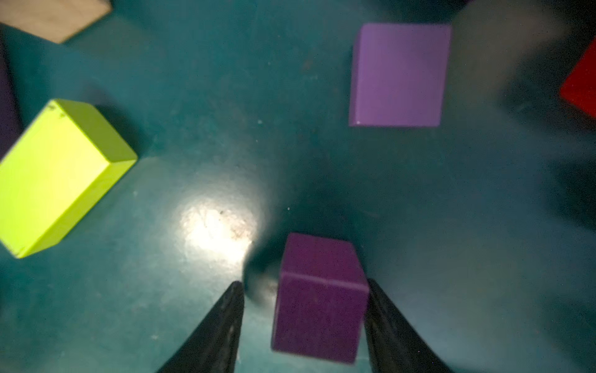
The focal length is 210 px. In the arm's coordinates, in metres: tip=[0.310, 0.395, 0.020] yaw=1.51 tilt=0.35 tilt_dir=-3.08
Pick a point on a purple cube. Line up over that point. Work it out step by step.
Purple cube: pixel (323, 285)
Spot straight below the gripper: (299, 295)
Error right in the picture ≈ 0.009 m
Error up in the picture ≈ 0.022 m
Picture right, in the arm's axes = (cos(yaw), sin(yaw)) = (cos(1.51), sin(1.51)) = (0.061, 0.998)
Picture up, in the arm's axes = (-sin(yaw), cos(yaw)) = (-0.998, 0.061)
Move = error right * picture right + error up * picture up = 0.009 * (0.061, 0.998) + 0.022 * (-0.998, 0.061) = (-0.021, 0.010) m
Goal = tip + move = (0.310, 0.395) + (-0.021, 0.010) = (0.289, 0.405) m
Length of the move = sqrt((-0.021)^2 + 0.010^2) = 0.023 m
Lined up to begin with (within 0.02 m)? 0.023 >= 0.02, so no
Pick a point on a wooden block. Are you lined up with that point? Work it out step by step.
Wooden block: pixel (52, 20)
Spot straight below the gripper: (299, 295)
Error right in the picture ≈ -0.095 m
Error up in the picture ≈ 0.107 m
Picture right, in the arm's axes = (cos(yaw), sin(yaw)) = (cos(1.51), sin(1.51)) = (0.061, 0.998)
Picture up, in the arm's axes = (-sin(yaw), cos(yaw)) = (-0.998, 0.061)
Move = error right * picture right + error up * picture up = -0.095 * (0.061, 0.998) + 0.107 * (-0.998, 0.061) = (-0.113, -0.088) m
Goal = tip + move = (0.310, 0.395) + (-0.113, -0.088) = (0.197, 0.307) m
Length of the move = sqrt((-0.113)^2 + (-0.088)^2) = 0.143 m
Lined up (within 0.02 m)? 0.143 >= 0.02, so no
